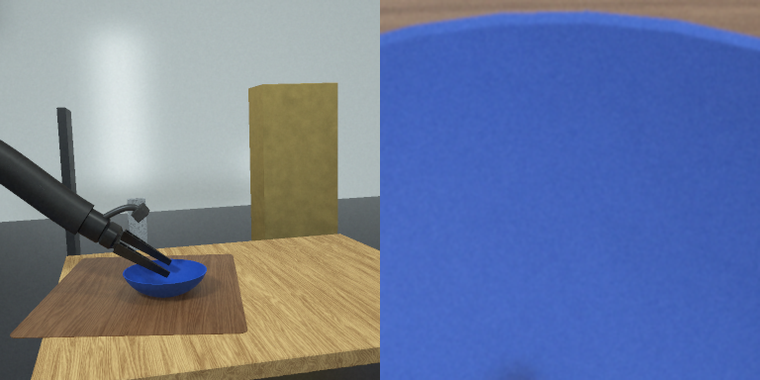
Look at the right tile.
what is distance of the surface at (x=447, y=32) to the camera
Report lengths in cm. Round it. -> 16 centimeters
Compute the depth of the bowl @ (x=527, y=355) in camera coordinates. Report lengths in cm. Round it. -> 17 centimeters
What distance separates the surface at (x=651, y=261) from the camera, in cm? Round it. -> 18 centimeters
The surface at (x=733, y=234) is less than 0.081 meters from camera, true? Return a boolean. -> False
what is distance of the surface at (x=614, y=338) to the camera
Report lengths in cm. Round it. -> 17 centimeters
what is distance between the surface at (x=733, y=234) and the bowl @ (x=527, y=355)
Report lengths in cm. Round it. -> 4 centimeters
